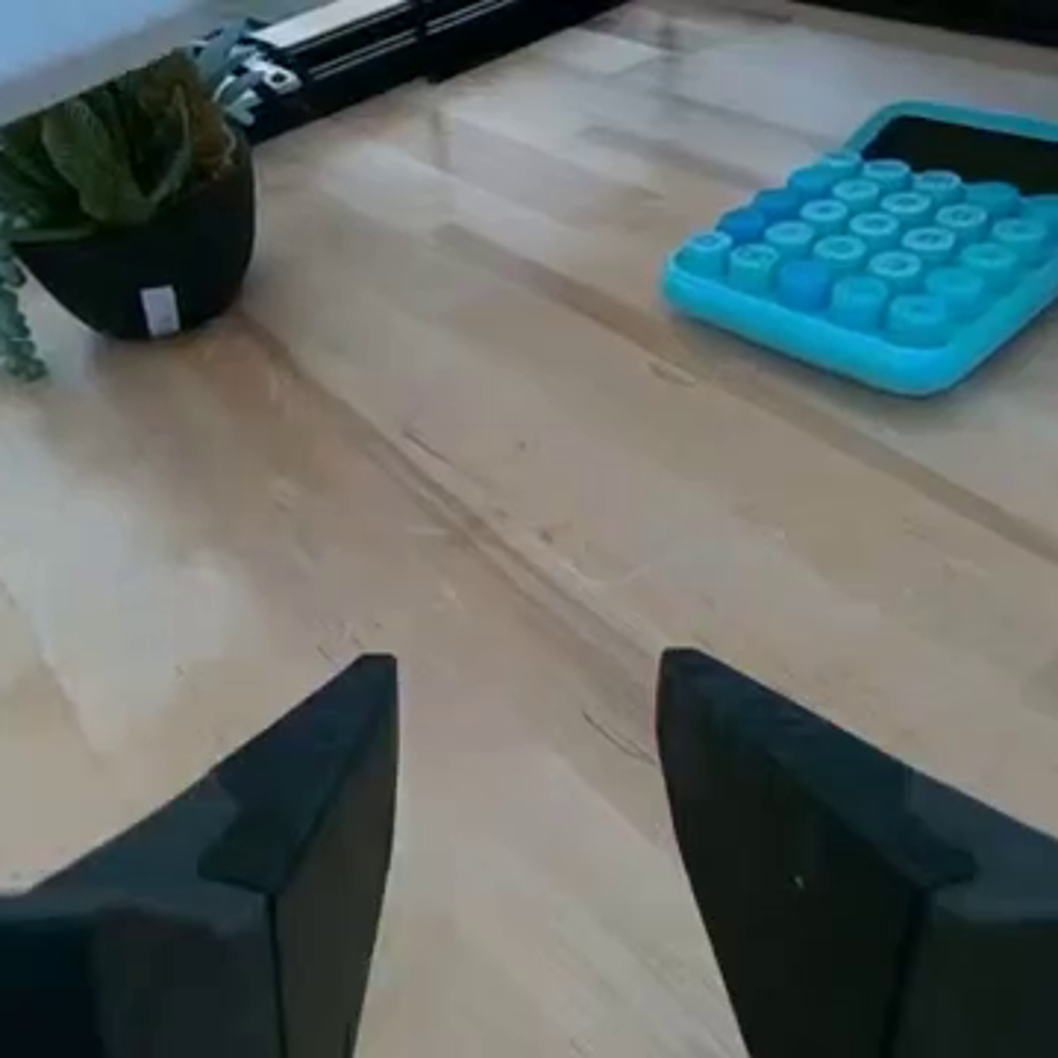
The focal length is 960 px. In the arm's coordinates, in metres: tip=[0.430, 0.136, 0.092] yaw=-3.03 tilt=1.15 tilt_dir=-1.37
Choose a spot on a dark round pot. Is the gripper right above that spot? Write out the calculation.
Dark round pot: at (145, 280)
Where the gripper would land: (620, 1003)
Offset right in the image ≈ -0.146 m
Offset up in the image ≈ 0.253 m
Image right, in the arm's axes = (cos(yaw), sin(yaw)) = (cos(-3.03), sin(-3.03)) = (-0.994, -0.111)
Image up, in the arm's axes = (-sin(yaw), cos(yaw)) = (0.111, -0.994)
Move = offset right × image right + offset up × image up = -0.146 × (-0.994, -0.111) + 0.253 × (0.111, -0.994) = (0.173, -0.235) m
Goal = tip + move = (0.430, 0.136) + (0.173, -0.235) = (0.603, -0.099) m
Distance to move = √(0.173² + (-0.235)²) = 0.292 m
Lined up (within 0.02 m)? 0.292 ≥ 0.02, so no
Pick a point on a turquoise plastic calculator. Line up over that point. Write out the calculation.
Turquoise plastic calculator: at (889, 263)
Where the gripper would land: (620, 1003)
Offset right in the image ≈ 0.110 m
Offset up in the image ≈ 0.208 m
Image right, in the arm's axes = (cos(yaw), sin(yaw)) = (cos(-3.03), sin(-3.03)) = (-0.994, -0.111)
Image up, in the arm's axes = (-sin(yaw), cos(yaw)) = (0.111, -0.994)
Move = offset right × image right + offset up × image up = 0.110 × (-0.994, -0.111) + 0.208 × (0.111, -0.994) = (-0.086, -0.219) m
Goal = tip + move = (0.430, 0.136) + (-0.086, -0.219) = (0.344, -0.083) m
Distance to move = √((-0.086)² + (-0.219)²) = 0.235 m
Lined up already (within 0.02 m)? 0.235 ≥ 0.02, so no
